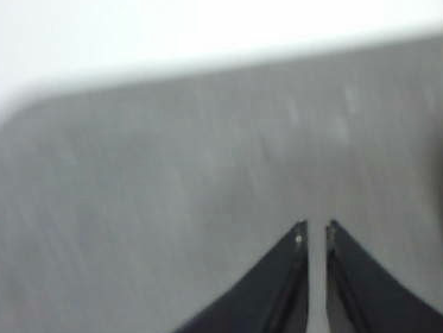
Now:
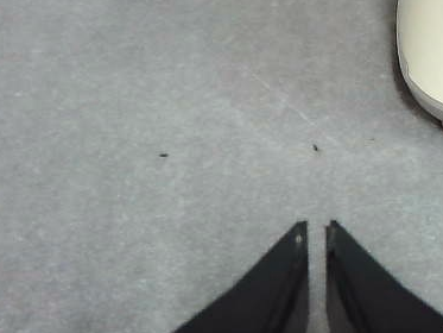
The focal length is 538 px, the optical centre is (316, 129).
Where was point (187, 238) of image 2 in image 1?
out of view
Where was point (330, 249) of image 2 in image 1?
on the gripper
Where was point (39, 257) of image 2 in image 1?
out of view
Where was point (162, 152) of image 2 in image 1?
out of view
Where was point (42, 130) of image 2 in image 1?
out of view
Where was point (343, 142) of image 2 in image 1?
out of view
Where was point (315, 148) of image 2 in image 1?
out of view
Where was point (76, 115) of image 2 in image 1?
out of view
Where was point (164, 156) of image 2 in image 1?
out of view
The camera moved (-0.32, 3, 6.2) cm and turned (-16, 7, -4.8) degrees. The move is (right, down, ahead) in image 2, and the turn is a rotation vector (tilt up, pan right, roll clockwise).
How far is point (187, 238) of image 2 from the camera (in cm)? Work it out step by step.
Match in image 1: out of view, so can't triangulate
Estimated depth ~ 22.3 cm
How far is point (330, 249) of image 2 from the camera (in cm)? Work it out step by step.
Match in image 1: it moves with the camera, so can't triangulate
Estimated depth ~ 11.4 cm
